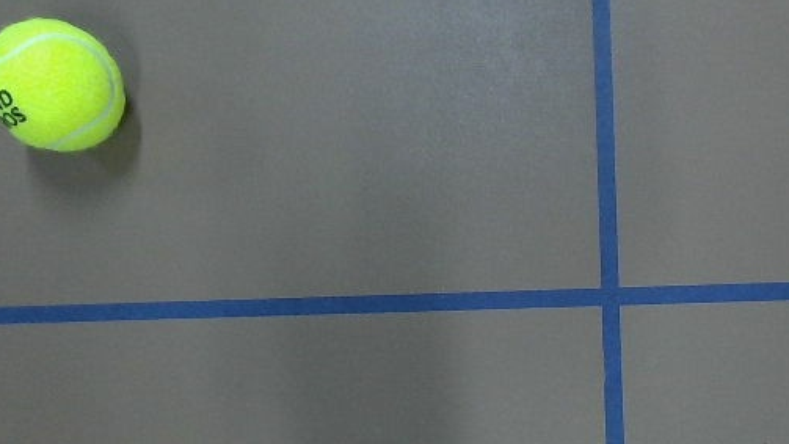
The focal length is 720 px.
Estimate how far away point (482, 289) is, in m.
0.409
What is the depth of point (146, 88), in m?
0.422
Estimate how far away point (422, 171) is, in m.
0.414
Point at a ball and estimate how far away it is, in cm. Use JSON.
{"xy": [54, 90], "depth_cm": 36.5}
